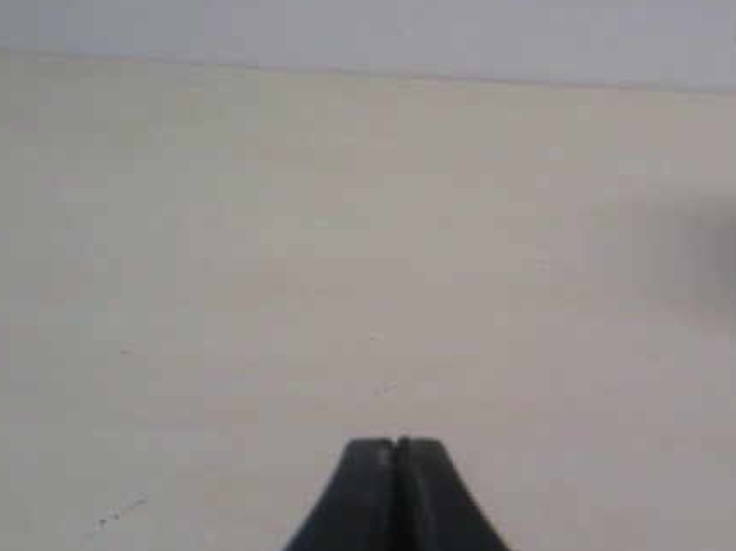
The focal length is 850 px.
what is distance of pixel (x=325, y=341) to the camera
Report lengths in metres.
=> Somewhere near 0.407 m.
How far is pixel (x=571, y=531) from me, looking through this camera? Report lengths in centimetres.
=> It's 32.0 cm away.
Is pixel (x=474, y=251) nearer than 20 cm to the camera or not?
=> nope
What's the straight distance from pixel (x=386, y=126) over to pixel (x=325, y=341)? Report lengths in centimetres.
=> Looks like 23.6 cm.
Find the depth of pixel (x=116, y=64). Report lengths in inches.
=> 26.6 in, roughly.
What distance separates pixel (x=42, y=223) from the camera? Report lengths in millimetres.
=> Approximately 487 mm.
